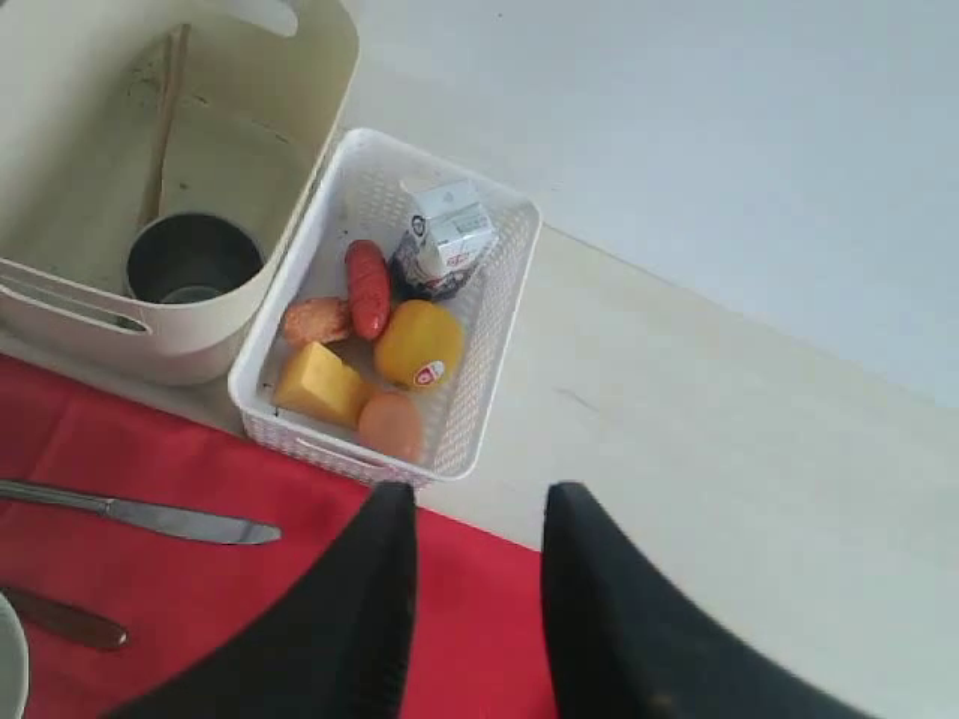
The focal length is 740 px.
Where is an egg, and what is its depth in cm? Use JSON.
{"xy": [391, 426], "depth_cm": 47.4}
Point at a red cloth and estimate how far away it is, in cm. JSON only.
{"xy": [182, 595], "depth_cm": 43.3}
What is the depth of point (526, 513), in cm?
52.0
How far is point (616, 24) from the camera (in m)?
0.44
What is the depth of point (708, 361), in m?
0.62
